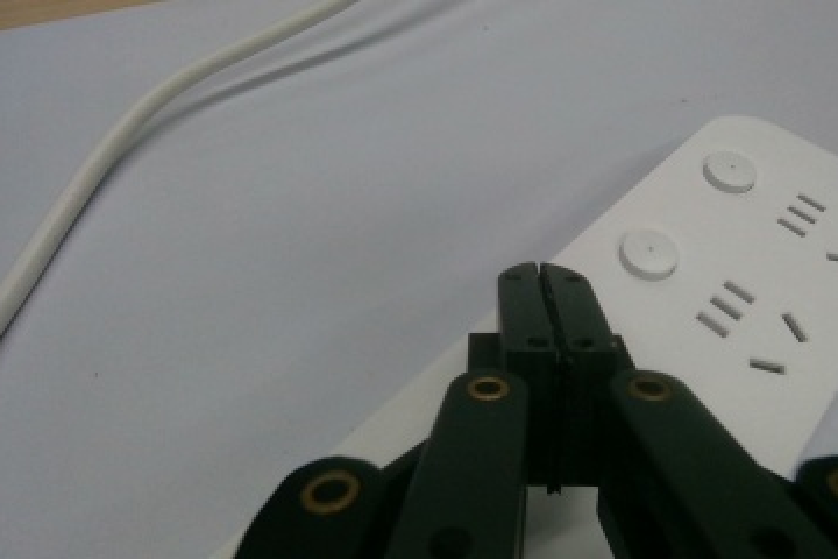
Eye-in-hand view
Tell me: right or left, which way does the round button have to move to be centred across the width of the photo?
left

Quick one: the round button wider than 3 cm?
no

